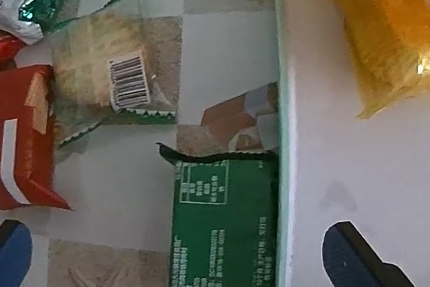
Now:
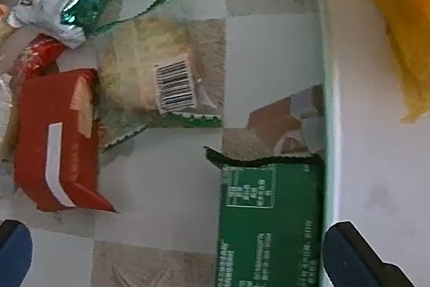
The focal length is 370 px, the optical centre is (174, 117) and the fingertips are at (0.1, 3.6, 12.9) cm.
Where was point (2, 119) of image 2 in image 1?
out of view
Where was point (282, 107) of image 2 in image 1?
[237, 104]
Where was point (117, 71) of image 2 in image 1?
[72, 67]
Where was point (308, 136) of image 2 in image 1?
[263, 133]
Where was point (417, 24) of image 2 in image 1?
[374, 21]
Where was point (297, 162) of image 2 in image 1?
[251, 158]
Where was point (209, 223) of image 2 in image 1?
[162, 220]
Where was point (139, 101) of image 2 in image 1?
[93, 97]
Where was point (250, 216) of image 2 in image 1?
[204, 212]
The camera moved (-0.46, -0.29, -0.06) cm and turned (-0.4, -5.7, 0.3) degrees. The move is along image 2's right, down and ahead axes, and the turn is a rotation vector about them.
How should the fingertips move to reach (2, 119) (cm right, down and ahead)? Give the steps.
Match in image 1: out of view, so can't triangulate
Depth by eye ≈ 19.6 cm
Right of the camera ≈ -9.8 cm
Down from the camera ≈ 0.1 cm
Offset = (right, down, depth) − fingertips = (-9.8, 0.1, 19.6) − (0.1, 3.6, 12.9) = (-9.9, -3.5, 6.7) cm
Between the fingers? no
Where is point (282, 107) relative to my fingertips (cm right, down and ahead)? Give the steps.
Match in image 1: (237, 104)
Lens distortion: small
Without the rotation = (237, 104) rotated by (0.4, 5.7, -0.3) degrees = (276, 101)
Shift in x = 276 − 282 = -6 px, too small to triangulate
Depth by eye ≈ 17.2 cm
Right of the camera ≈ 5.2 cm
Down from the camera ≈ -0.5 cm
Offset = (right, down, depth) − fingertips = (5.2, -0.5, 17.2) − (0.1, 3.6, 12.9) = (5.1, -4.1, 4.3) cm
Between the fingers? no
